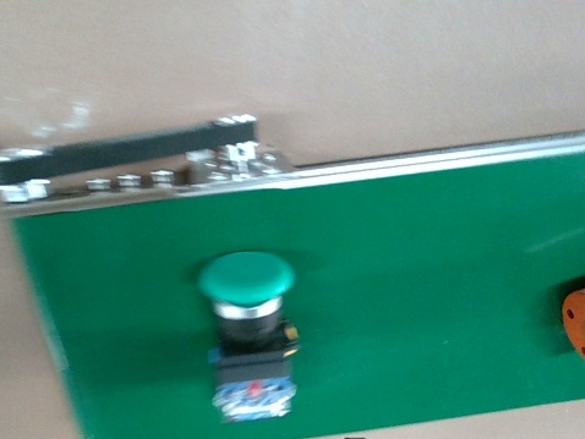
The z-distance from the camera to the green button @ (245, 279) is 216 mm.
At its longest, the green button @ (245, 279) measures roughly 43 mm.
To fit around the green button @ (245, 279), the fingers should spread 25 mm.
